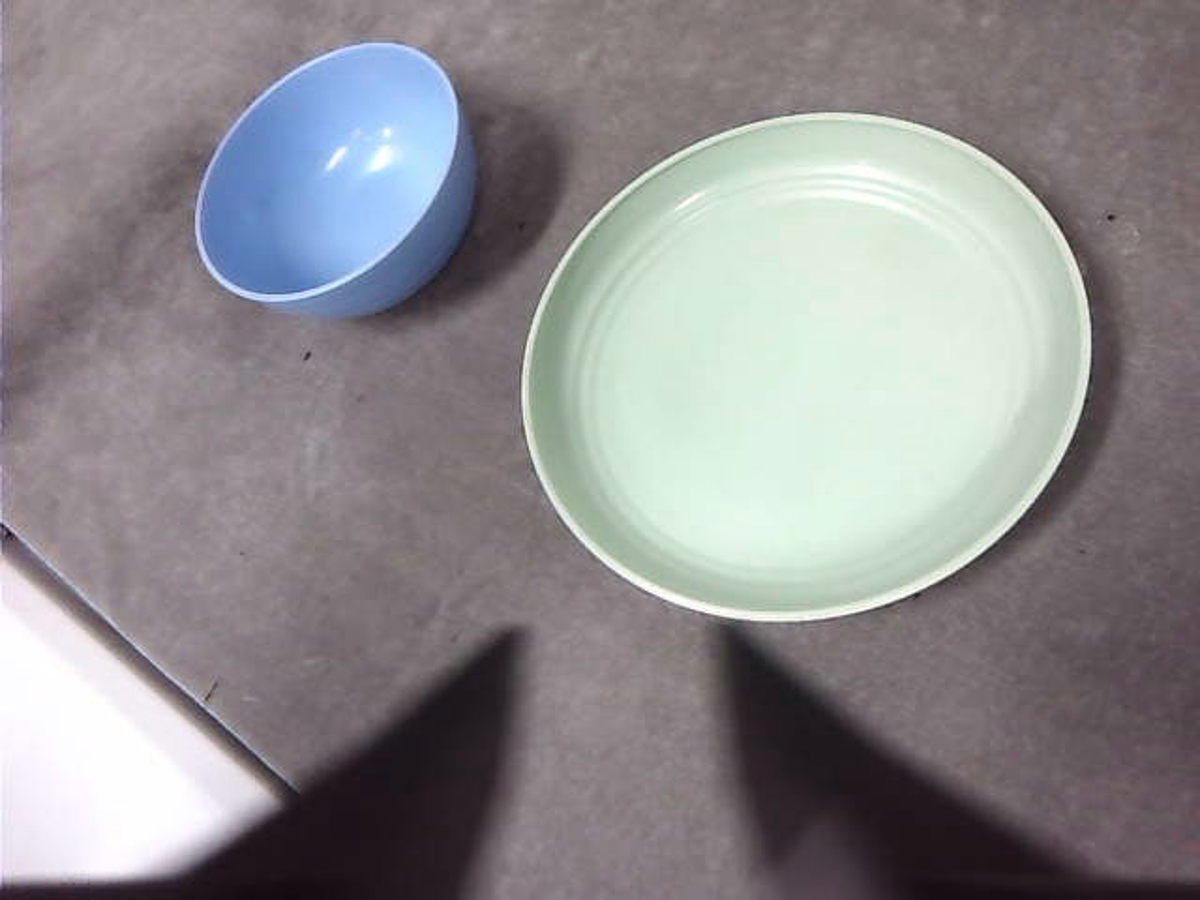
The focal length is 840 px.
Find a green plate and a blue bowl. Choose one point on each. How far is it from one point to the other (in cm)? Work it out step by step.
Green plate: at (810, 347), depth ~ 32.2 cm
Blue bowl: at (334, 201), depth ~ 42.5 cm
Gap across the image ~ 23.1 cm
Depth gap = 42.5 - 32.2 = 10.3 cm
Total distance = sqrt(gap across the image**2 + depth gap**2) = sqrt(23.1**2 + 10.3**2) = 25.3 cm
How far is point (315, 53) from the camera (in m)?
0.492
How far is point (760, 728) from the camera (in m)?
0.092
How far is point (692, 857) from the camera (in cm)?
27.6
